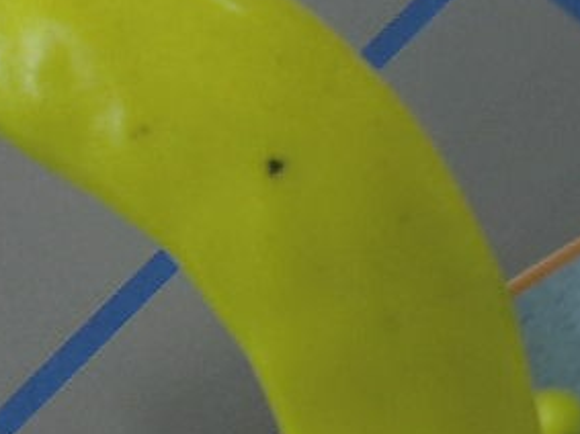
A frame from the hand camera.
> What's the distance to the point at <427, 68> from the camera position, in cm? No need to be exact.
36 centimetres
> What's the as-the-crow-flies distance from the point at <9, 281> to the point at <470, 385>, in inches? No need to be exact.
10 inches
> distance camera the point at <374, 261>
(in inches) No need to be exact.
5 inches
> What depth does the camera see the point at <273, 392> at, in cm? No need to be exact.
12 centimetres
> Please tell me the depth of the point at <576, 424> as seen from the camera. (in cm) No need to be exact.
25 centimetres
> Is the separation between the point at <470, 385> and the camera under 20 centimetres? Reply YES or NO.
YES
